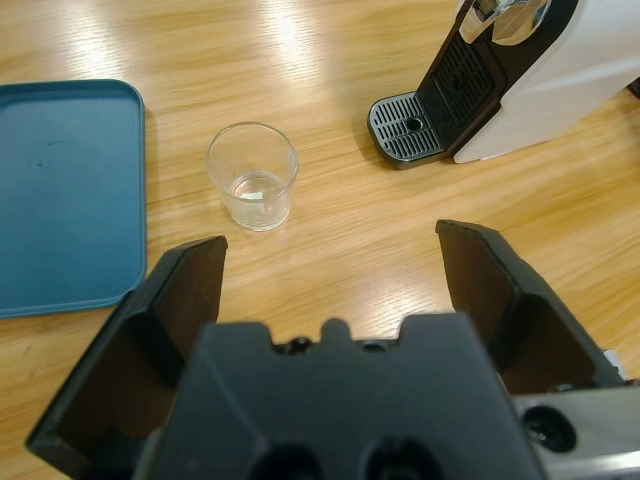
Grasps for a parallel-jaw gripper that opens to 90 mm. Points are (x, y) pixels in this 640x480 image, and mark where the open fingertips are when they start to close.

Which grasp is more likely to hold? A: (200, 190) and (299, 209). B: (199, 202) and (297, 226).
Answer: A

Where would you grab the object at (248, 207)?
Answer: [[200, 172], [303, 168]]

